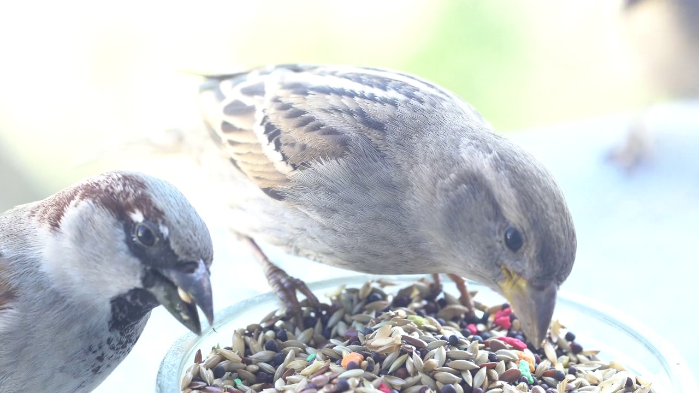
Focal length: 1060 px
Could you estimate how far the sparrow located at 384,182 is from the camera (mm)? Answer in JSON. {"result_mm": 173}
